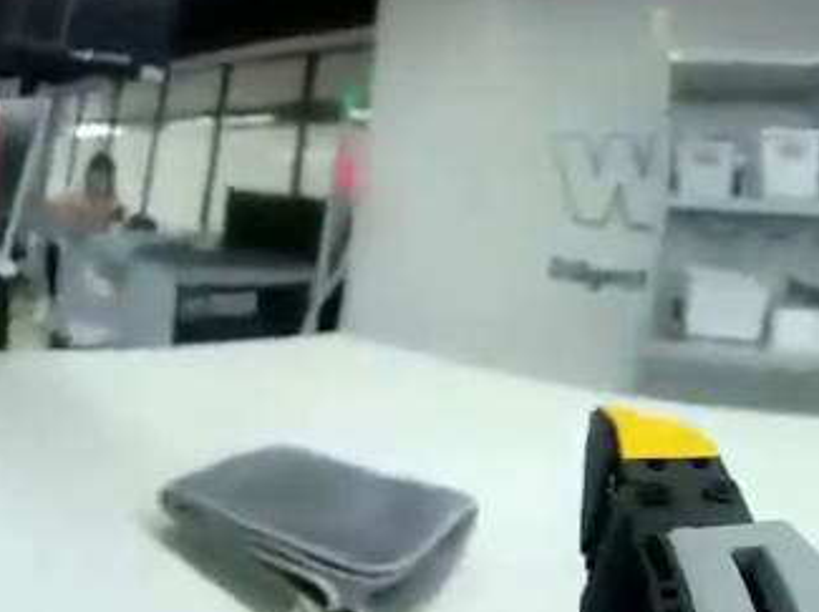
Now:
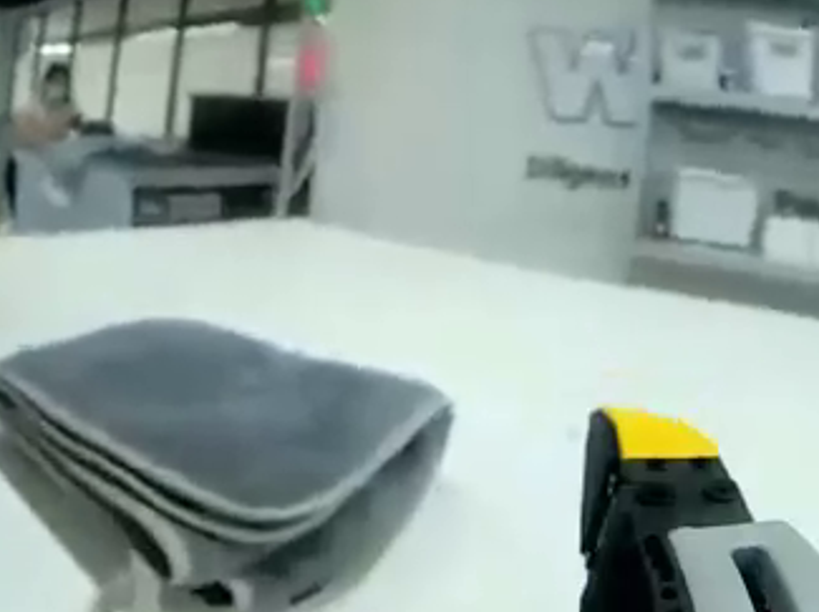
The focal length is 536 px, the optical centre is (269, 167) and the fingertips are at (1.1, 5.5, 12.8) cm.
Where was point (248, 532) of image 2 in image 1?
[362, 578]
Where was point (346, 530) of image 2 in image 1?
[412, 584]
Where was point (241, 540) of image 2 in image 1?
[360, 582]
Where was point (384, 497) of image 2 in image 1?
[437, 563]
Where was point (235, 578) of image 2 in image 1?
[360, 606]
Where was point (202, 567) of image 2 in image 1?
[343, 599]
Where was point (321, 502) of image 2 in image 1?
[402, 563]
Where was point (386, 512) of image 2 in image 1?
[437, 575]
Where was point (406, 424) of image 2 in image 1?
[450, 517]
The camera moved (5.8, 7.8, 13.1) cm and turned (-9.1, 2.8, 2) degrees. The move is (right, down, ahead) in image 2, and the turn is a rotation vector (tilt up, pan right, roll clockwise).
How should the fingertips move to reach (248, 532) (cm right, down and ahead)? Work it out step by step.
In image 1: (362, 578)
Lens distortion: too large to triangulate
Depth by eye: about 14.4 cm
Right of the camera: about -0.7 cm
Down from the camera: about 11.8 cm
Offset = (right, down, depth) - fingertips = (-0.7, 11.8, 14.4) - (1.1, 5.5, 12.8) = (-1.8, 6.3, 1.6) cm
Between the fingers? no
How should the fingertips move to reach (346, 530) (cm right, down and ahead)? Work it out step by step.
In image 1: (412, 584)
Lens distortion: too large to triangulate
Depth by eye: about 18.2 cm
Right of the camera: about 3.2 cm
Down from the camera: about 14.9 cm
Offset = (right, down, depth) - fingertips = (3.2, 14.9, 18.2) - (1.1, 5.5, 12.8) = (2.1, 9.4, 5.4) cm
Between the fingers? no
